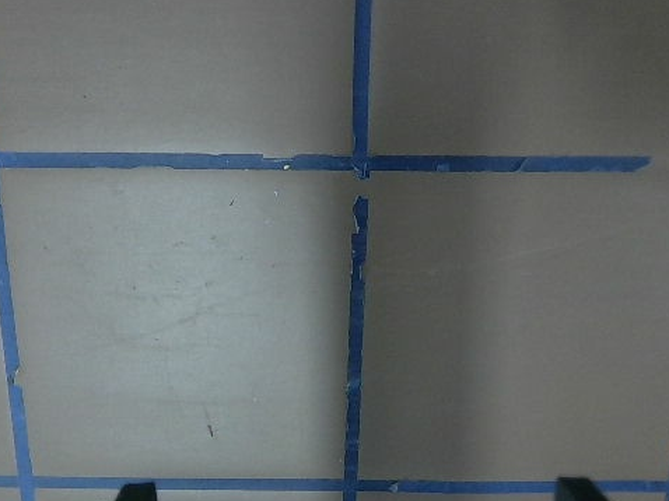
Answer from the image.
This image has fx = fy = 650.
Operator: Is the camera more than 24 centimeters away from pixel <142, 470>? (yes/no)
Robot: Yes.
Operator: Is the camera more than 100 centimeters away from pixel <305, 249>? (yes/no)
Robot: No.
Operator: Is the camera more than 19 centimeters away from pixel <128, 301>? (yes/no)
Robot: Yes.
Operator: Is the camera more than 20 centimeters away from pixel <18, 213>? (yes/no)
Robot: Yes.
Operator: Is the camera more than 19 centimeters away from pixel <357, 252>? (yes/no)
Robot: Yes.
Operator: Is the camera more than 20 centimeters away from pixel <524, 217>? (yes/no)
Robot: Yes.
